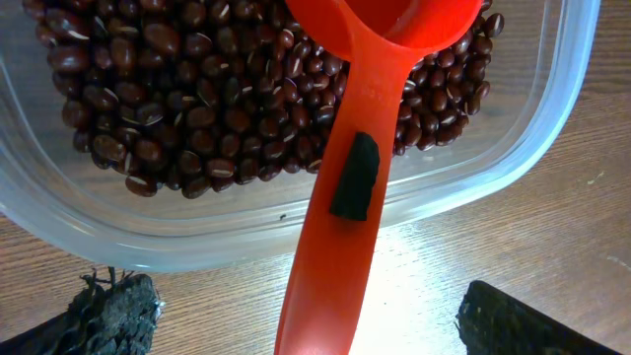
Horizontal and vertical move so the jaws point at the scoop handle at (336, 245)? Round it. Write numbers in words. -> Right by one centimetre, then up by three centimetres
